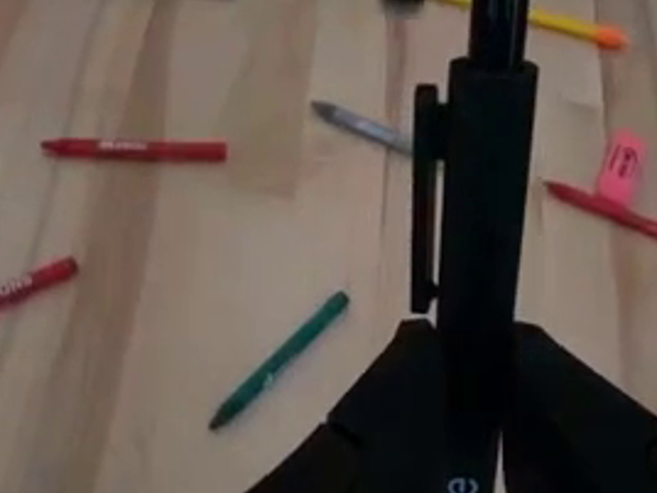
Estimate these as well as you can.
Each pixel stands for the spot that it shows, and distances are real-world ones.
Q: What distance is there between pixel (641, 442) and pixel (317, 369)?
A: My estimate is 31 centimetres.
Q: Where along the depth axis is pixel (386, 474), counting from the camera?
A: Roughly 7 centimetres from the viewpoint.
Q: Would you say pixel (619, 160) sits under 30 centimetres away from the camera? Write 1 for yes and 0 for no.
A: 0
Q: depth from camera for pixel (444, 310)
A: I'd estimate 10 centimetres.
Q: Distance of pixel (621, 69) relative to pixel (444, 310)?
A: Around 46 centimetres, point to point.
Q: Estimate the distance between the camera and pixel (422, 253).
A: About 10 centimetres from the camera.
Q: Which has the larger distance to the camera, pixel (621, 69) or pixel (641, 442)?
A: I think pixel (621, 69).
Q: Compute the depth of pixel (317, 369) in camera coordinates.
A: That's 38 centimetres.
